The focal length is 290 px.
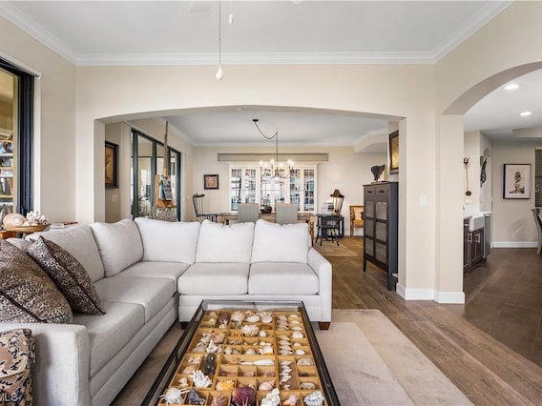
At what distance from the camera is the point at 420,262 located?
3.48 metres

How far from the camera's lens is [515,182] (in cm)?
691

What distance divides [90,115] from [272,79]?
2.22 meters

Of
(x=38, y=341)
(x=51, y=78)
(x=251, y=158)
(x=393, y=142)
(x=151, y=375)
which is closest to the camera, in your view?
(x=38, y=341)

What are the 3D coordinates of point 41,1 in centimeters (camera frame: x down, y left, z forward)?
(-172, 196, 243)

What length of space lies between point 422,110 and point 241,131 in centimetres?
419

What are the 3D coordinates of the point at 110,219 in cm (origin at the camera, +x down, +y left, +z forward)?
(24, 231, 413)

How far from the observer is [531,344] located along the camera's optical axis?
2419 millimetres

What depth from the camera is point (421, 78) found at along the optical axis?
349 centimetres

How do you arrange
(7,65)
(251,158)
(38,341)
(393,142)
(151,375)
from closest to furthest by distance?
(38,341) < (151,375) < (7,65) < (393,142) < (251,158)

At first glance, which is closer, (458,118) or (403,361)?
(403,361)

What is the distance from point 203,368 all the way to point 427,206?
3111 millimetres

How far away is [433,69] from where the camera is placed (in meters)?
3.48

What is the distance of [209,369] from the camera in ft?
4.40

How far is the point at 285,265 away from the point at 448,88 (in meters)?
2.59

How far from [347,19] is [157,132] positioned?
3976 mm

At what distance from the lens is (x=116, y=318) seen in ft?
5.36

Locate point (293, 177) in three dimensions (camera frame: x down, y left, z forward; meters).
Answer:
(-0.73, -0.63, 8.49)

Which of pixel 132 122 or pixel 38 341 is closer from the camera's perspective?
pixel 38 341

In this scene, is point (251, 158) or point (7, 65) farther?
point (251, 158)

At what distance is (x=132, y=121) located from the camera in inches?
177

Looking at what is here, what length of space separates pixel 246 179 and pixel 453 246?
5872 mm

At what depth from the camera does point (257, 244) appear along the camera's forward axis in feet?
10.1
